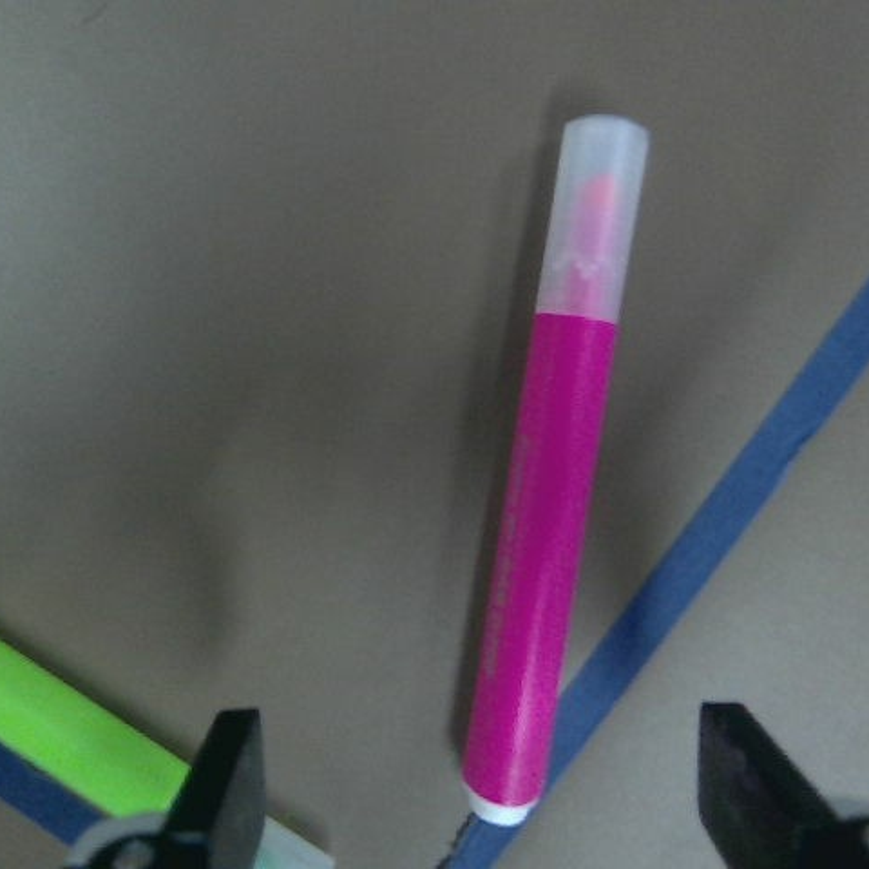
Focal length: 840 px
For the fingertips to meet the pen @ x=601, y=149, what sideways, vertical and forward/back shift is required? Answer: right 0.023 metres, up 0.110 metres, forward 0.007 metres
